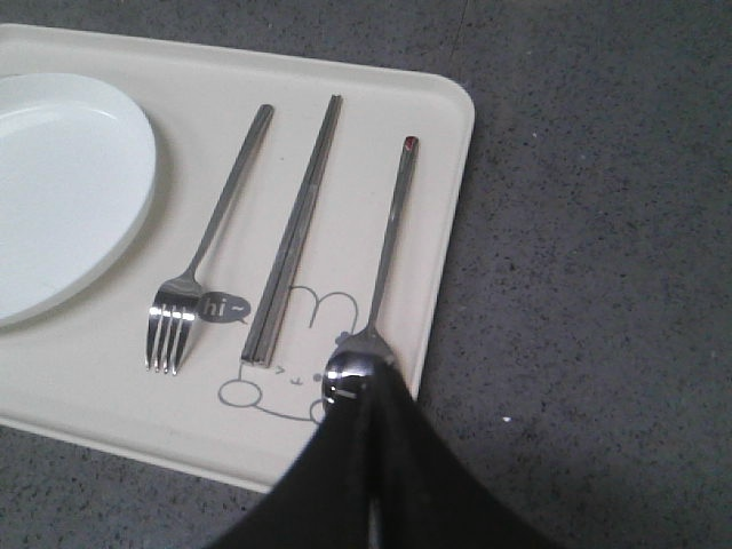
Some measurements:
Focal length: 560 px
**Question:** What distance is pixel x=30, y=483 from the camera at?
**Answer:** It's roughly 266 millimetres from the lens.

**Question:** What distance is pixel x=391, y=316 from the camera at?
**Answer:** It's roughly 293 millimetres from the lens.

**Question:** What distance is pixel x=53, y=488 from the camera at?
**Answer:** It's roughly 264 millimetres from the lens.

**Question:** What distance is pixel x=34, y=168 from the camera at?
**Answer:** It's roughly 358 millimetres from the lens.

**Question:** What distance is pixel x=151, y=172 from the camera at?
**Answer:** It's roughly 326 millimetres from the lens.

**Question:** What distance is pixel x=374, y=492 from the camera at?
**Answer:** It's roughly 94 millimetres from the lens.

